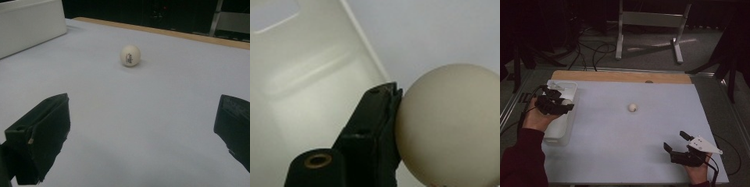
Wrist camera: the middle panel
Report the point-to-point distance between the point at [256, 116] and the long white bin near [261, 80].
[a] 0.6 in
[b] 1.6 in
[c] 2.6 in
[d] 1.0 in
b

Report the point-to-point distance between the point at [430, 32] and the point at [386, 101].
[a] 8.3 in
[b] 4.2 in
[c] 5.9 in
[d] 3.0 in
a

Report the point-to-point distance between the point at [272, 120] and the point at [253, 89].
1.2 in.

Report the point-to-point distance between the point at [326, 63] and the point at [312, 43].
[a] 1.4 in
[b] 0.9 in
b

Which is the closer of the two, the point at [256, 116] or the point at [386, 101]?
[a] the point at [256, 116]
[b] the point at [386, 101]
b

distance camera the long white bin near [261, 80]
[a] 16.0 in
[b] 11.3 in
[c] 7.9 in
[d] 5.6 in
b

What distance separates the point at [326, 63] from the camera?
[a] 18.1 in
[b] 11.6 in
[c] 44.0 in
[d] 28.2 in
b

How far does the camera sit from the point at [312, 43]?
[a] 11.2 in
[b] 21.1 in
a

